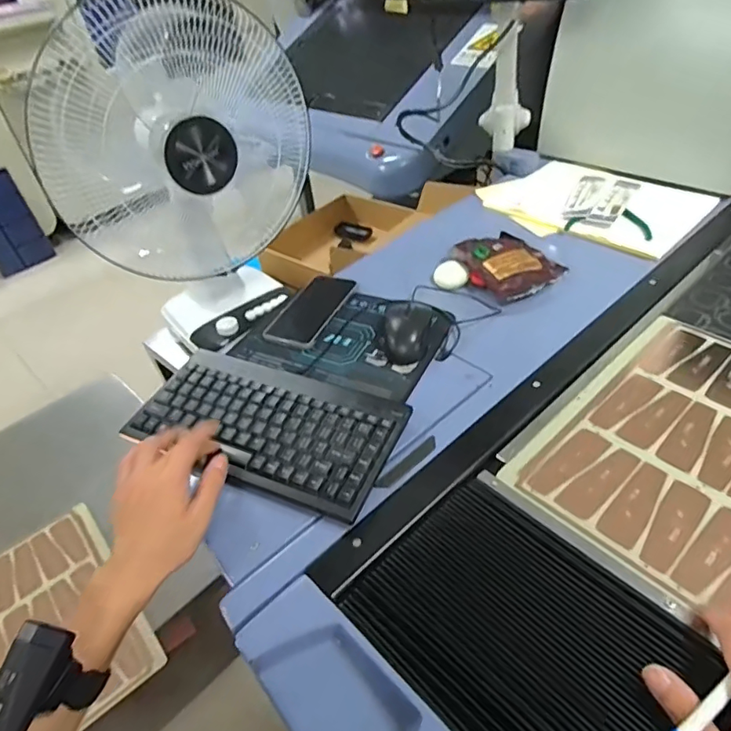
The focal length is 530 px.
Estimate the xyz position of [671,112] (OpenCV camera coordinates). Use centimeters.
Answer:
(54.3, -44.8, 93.6)

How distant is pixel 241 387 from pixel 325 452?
0.14 m

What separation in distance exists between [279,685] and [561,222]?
2.551ft

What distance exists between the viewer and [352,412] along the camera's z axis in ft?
1.86

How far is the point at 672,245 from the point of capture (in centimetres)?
80.1

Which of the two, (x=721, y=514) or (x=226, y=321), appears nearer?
(x=721, y=514)

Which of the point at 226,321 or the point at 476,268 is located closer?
the point at 476,268

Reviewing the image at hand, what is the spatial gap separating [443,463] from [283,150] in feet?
2.59

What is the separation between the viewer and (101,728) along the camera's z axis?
79.3 centimetres

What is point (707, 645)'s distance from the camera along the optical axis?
38.7 centimetres

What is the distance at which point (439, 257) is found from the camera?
2.853 feet

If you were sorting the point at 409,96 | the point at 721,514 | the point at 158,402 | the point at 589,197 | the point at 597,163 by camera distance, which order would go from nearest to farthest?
the point at 721,514, the point at 158,402, the point at 589,197, the point at 597,163, the point at 409,96

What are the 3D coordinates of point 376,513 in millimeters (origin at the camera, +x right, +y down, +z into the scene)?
(11, 139, 498)

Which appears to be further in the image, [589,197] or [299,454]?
[589,197]

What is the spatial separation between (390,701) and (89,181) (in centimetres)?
95.4

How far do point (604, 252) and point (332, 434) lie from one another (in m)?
0.54

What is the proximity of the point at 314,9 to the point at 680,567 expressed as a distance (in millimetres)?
2689

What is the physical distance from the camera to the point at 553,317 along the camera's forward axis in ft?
2.33

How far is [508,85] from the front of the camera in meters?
1.05

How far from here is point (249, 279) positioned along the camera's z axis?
1307mm

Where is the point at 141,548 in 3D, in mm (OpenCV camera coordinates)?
(-187, 153, 442)

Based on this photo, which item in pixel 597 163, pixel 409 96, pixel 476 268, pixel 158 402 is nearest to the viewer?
pixel 158 402

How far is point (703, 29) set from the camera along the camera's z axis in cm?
86.3
